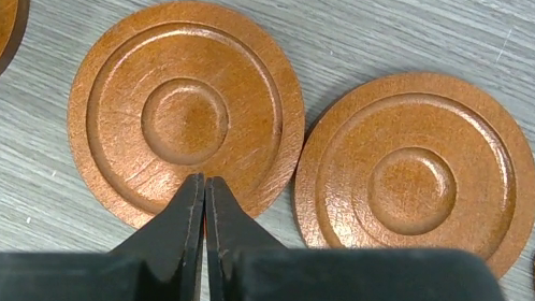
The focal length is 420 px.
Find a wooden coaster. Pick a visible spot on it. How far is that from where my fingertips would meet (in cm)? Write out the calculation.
Where the fingertips would meet: at (203, 183), depth: about 14.9 cm
Wooden coaster: at (186, 90), depth: about 19.8 cm
Ahead = object depth - fingertip depth = 19.8 - 14.9 = 4.9 cm
Right of the fingertips: about -0.9 cm
Down from the fingertips: about -3.7 cm
Distance = sqrt(ahead^2 + right^2 + down^2) = sqrt(4.9^2 + (-0.9)^2 + (-3.7)^2) = 6.2 cm
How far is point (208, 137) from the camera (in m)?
0.198
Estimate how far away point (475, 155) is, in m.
0.190
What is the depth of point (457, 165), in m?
0.191
